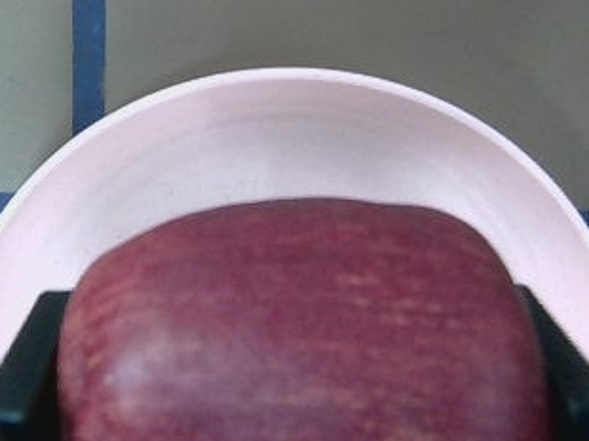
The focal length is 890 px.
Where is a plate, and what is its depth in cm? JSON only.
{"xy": [249, 134], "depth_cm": 25.7}
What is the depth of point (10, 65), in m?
0.266
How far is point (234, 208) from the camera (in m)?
0.129
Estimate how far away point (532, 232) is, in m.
0.254
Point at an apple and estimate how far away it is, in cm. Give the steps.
Location: (301, 381)
Edges: (59, 386), (544, 386)
Apparent size = 544 − 59 = 485 px
Physical size ≈ 6.3 cm
Distance from the camera = focal length × physical size / apparent size = 890 × 6.3 / 485 = 11.6 cm
